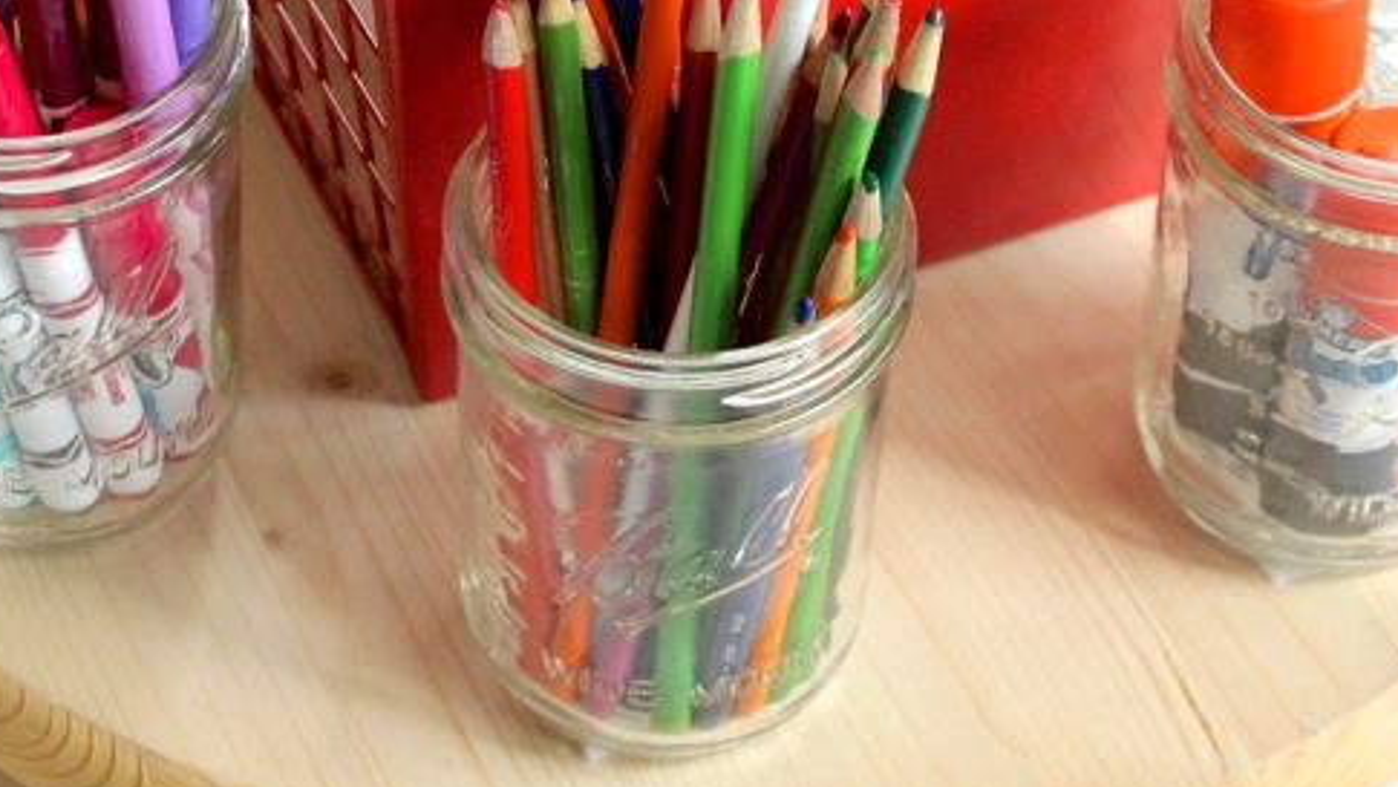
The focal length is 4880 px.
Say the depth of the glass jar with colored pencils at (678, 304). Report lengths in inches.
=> 38.1
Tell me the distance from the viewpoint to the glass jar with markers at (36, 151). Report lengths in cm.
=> 96.0
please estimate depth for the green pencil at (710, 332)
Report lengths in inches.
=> 37.8
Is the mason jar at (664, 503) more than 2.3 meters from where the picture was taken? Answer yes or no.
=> no
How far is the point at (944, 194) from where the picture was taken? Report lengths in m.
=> 1.106
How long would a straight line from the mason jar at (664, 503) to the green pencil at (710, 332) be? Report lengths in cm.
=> 4.3
